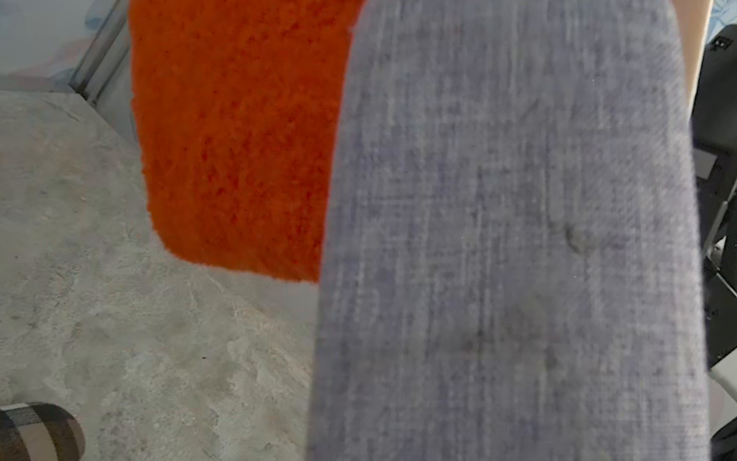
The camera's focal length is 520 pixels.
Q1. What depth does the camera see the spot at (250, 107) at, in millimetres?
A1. 122

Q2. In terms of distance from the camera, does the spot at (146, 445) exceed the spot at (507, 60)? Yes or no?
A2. yes

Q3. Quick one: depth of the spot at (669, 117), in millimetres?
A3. 70

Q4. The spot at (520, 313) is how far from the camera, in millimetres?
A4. 67

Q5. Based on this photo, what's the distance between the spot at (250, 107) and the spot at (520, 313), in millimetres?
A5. 78

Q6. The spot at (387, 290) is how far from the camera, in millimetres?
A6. 73

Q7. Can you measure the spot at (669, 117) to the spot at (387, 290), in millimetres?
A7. 48

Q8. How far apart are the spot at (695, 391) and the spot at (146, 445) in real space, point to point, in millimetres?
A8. 525

